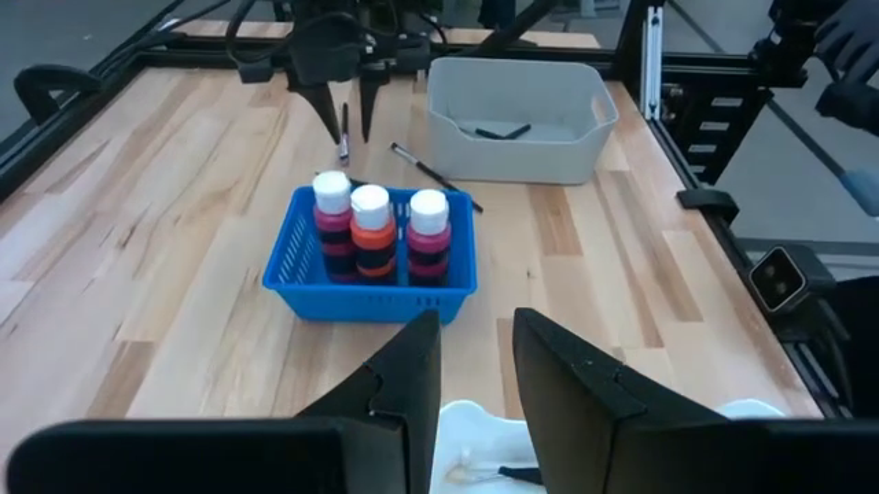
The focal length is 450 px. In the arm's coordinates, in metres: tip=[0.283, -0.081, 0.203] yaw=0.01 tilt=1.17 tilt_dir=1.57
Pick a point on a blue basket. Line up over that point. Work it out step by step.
Blue basket: pixel (322, 301)
Going straight down, the gripper lands: below the picture
Gap right in the picture ≈ -0.095 m
Gap up in the picture ≈ 0.150 m
Picture right, in the arm's axes = (cos(yaw), sin(yaw)) = (cos(0.01), sin(0.01)) = (1.000, 0.010)
Picture up, in the arm's axes = (-sin(yaw), cos(yaw)) = (-0.010, 1.000)
Move = gap right * picture right + gap up * picture up = -0.095 * (1.000, 0.010) + 0.150 * (-0.010, 1.000) = (-0.097, 0.149) m
Target = tip + move = (0.283, -0.081) + (-0.097, 0.149) = (0.186, 0.068) m
Length of the move = sqrt((-0.097)^2 + 0.149^2) = 0.178 m
Lined up to begin with (within 0.02 m)? 0.178 >= 0.02, so no
